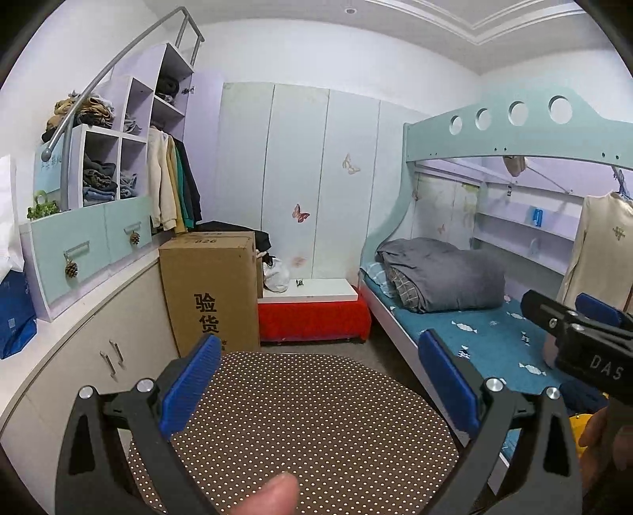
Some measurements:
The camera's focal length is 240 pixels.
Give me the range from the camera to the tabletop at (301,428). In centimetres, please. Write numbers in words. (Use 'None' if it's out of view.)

thirty-six centimetres

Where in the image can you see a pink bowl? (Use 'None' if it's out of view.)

None

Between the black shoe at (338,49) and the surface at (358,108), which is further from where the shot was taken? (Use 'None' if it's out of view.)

None

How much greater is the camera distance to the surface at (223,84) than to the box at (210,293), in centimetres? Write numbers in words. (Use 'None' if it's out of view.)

twenty centimetres

